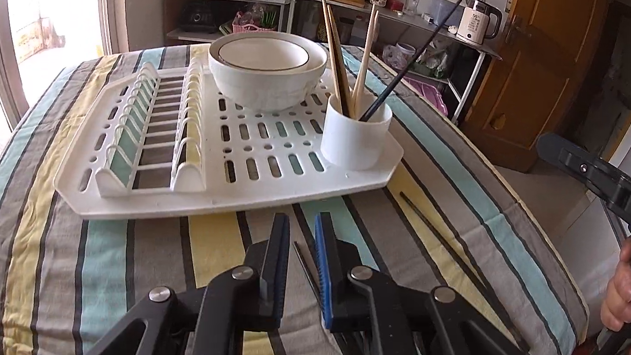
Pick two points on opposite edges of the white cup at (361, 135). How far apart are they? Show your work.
Real span ≈ 6.4 cm
Endpoints: (323, 129), (385, 139)
Apparent span = √((385 - 323)² + (139 - 129)²) = 63 px
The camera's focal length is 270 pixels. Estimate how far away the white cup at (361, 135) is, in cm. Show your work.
Depth = focal length · real span / apparent span = 270 · 6.4 / 63 = 27.4 cm
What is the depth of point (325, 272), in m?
0.083
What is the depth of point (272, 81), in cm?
28.5
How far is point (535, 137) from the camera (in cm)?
139.7
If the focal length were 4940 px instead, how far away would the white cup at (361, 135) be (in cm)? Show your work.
Depth = focal length · real span / apparent span = 4940 · 6.4 / 63 = 501.8 cm
